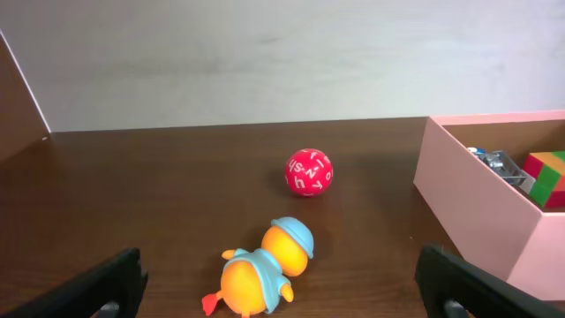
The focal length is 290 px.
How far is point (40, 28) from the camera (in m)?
0.557
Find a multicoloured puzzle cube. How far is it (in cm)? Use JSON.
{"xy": [542, 185], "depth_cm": 34.9}
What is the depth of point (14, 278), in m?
0.309
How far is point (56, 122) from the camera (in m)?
0.654
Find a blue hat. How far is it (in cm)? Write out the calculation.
Location: (293, 226)
Edges: (280, 218), (313, 246)
Span in pixels = √((313 − 280)² + (246 − 218)²) = 43 px
Real span ≈ 4.3 cm
Depth = focal length × real span ÷ span in pixels = 290 × 4.3 ÷ 43 = 29.0 cm
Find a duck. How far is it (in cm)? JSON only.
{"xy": [253, 282], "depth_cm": 23.8}
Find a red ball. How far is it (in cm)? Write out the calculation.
Location: (309, 171)
Edges: (285, 172), (332, 172)
Span in pixels = 332 − 285 = 47 px
Real span ≈ 6.2 cm
Depth = focal length × real span ÷ span in pixels = 290 × 6.2 ÷ 47 = 38.3 cm
